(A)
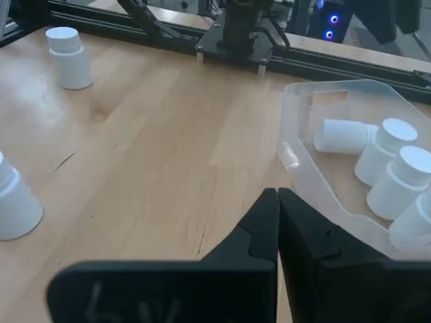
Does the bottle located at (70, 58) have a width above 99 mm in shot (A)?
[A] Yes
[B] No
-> B
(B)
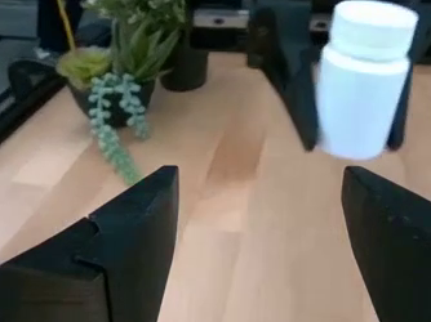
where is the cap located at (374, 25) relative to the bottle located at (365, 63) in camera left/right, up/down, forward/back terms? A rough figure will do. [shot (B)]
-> Right by 0 mm, up by 15 mm, back by 9 mm.
